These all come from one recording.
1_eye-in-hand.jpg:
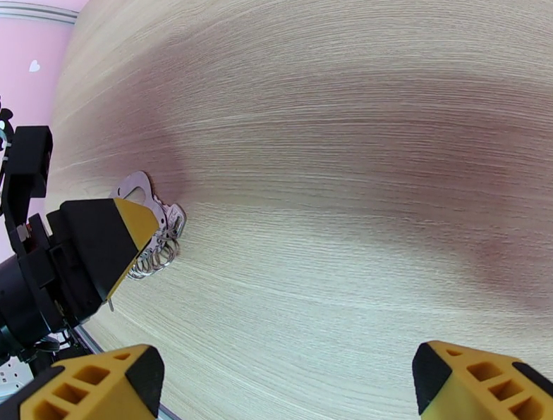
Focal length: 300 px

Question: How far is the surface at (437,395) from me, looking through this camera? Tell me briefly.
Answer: The scene depth at the surface at (437,395) is 6.7 centimetres.

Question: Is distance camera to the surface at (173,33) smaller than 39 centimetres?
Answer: Yes

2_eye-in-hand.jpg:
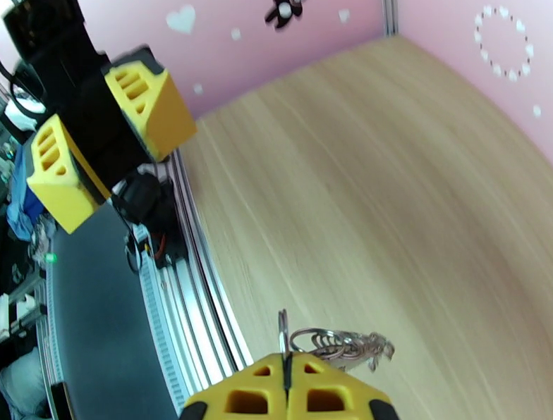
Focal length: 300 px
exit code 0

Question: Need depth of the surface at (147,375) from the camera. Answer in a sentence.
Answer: Seen from the camera, the surface at (147,375) lies at a depth of 42.1 centimetres.

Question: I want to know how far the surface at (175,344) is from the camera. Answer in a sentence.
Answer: The range from the camera to the surface at (175,344) is 43.9 centimetres.

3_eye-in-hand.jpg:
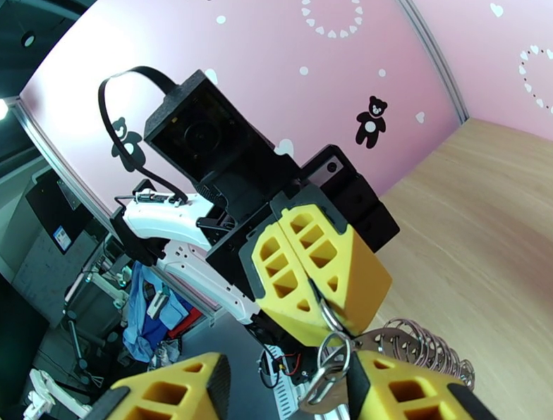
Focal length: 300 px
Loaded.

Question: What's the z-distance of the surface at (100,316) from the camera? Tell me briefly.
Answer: The depth of the surface at (100,316) is 265.8 centimetres.

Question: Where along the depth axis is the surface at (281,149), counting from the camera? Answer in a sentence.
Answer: In this image, the depth of the surface at (281,149) is roughly 74.6 centimetres.

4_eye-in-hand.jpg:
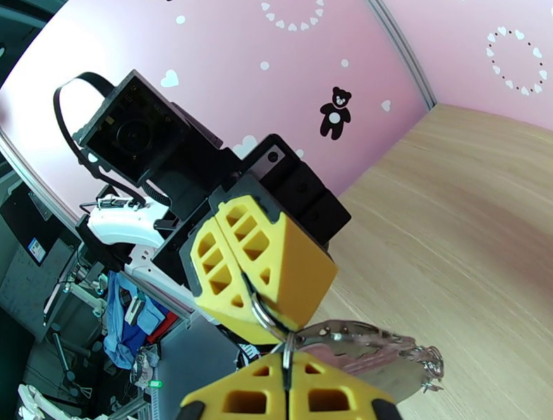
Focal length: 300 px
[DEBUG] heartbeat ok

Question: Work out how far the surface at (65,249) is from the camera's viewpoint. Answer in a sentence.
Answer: The camera sees the surface at (65,249) at a depth of 258.8 centimetres.

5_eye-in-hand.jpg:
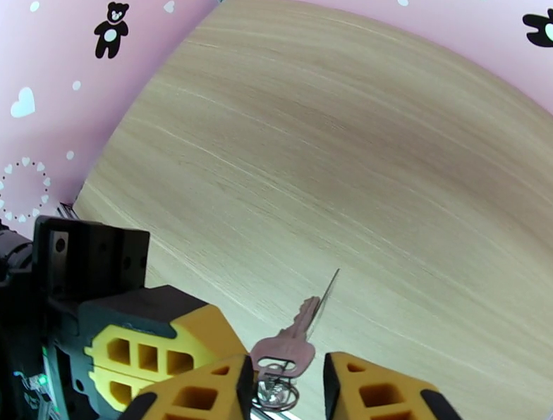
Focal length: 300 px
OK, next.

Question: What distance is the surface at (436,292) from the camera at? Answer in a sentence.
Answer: Relative to the camera, the surface at (436,292) sits at a depth of 35.4 centimetres.

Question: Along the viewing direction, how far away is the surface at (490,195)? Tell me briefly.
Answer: The surface at (490,195) sits 36.4 centimetres from the camera.

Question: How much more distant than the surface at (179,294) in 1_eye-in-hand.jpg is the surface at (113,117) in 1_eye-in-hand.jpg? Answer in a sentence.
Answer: The surface at (113,117) in 1_eye-in-hand.jpg is farther from the camera than the surface at (179,294) in 1_eye-in-hand.jpg by 6.2 centimetres.

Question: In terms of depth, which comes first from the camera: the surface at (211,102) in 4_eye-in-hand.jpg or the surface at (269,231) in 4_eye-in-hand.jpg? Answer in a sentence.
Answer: Of the surface at (211,102) in 4_eye-in-hand.jpg and the surface at (269,231) in 4_eye-in-hand.jpg, the lower depth value goes to the surface at (269,231) in 4_eye-in-hand.jpg.

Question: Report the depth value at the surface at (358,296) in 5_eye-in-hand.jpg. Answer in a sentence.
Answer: The surface at (358,296) in 5_eye-in-hand.jpg has a depth from the camera of 38.3 centimetres.

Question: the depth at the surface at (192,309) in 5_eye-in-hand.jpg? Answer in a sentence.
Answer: Seen from the camera, the surface at (192,309) in 5_eye-in-hand.jpg lies at a depth of 10.6 centimetres.

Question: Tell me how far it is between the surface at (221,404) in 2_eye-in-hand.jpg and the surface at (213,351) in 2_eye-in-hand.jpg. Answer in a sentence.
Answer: The distance separating the surface at (221,404) in 2_eye-in-hand.jpg and the surface at (213,351) in 2_eye-in-hand.jpg is roughly 40.8 centimetres.

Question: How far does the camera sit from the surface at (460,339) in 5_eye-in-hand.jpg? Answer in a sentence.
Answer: Relative to the camera, the surface at (460,339) in 5_eye-in-hand.jpg sits at a depth of 32.5 centimetres.

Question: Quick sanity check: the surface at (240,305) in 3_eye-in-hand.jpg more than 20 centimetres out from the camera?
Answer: Yes

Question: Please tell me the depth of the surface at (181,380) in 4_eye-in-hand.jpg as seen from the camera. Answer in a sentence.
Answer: The camera is separated from the surface at (181,380) in 4_eye-in-hand.jpg by 63.4 centimetres.

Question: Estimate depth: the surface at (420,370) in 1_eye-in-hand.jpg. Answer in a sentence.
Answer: By my estimate, the surface at (420,370) in 1_eye-in-hand.jpg is 8.1 centimetres from the camera.

